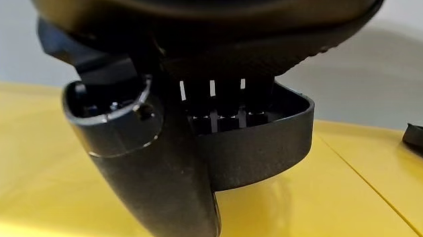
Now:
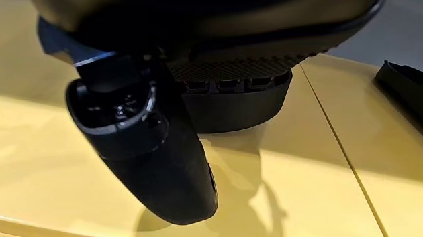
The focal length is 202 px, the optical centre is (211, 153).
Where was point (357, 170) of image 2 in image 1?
out of view
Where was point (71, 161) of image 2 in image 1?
out of view
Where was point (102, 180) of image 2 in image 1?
out of view
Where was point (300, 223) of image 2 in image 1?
out of view
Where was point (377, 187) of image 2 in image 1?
out of view
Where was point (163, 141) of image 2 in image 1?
on the gripper
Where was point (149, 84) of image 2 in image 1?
on the gripper
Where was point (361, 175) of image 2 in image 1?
out of view
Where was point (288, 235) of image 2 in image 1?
out of view
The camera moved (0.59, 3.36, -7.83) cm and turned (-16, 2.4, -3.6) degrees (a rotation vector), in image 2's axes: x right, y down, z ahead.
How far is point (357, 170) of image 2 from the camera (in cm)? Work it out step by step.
In image 1: out of view, so can't triangulate
Depth ≈ 19.1 cm
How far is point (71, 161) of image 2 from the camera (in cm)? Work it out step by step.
In image 1: out of view, so can't triangulate
Depth ≈ 14.5 cm
